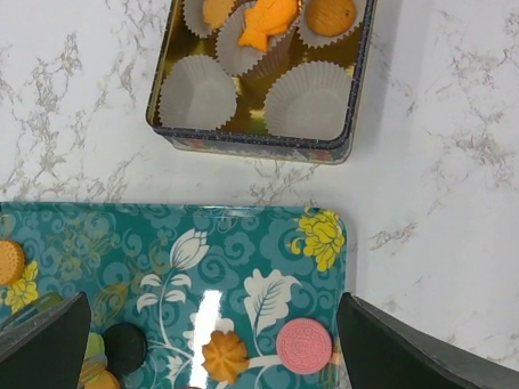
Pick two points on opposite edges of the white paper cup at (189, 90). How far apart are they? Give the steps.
True size ≈ 6.9 cm
Endpoints: (161, 89), (236, 94)
Size in the image = √((236 - 161)² + (94 - 89)²) = 75 px
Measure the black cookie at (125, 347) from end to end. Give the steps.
True size ≈ 4.6 cm
Endpoints: (122, 323), (129, 373)
Size in the image = √((129 - 122)² + (373 - 323)²) = 50 px
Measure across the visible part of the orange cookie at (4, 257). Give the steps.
True size ≈ 4.6 cm
Endpoints: (4, 240), (4, 284)
Size in the image = 284 - 240 = 44 px
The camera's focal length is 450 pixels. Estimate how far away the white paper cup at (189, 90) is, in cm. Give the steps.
Distance = focal length × true size / size in the image = 450 × 6.9 / 75 = 41.4 cm
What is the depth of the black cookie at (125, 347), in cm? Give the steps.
Distance = focal length × true size / size in the image = 450 × 4.6 / 50 = 41.4 cm
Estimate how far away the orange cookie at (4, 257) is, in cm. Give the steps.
Distance = focal length × true size / size in the image = 450 × 4.6 / 44 = 47.0 cm
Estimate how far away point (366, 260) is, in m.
0.36
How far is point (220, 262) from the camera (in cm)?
39.7
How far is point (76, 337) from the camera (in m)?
0.14
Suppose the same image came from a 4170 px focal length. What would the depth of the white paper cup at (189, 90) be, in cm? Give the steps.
Distance = focal length × true size / size in the image = 4170 × 6.9 / 75 = 383.6 cm
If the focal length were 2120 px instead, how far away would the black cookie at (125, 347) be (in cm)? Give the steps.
Distance = focal length × true size / size in the image = 2120 × 4.6 / 50 = 195.0 cm
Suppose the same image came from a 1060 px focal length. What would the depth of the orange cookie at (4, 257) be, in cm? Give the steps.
Distance = focal length × true size / size in the image = 1060 × 4.6 / 44 = 110.8 cm
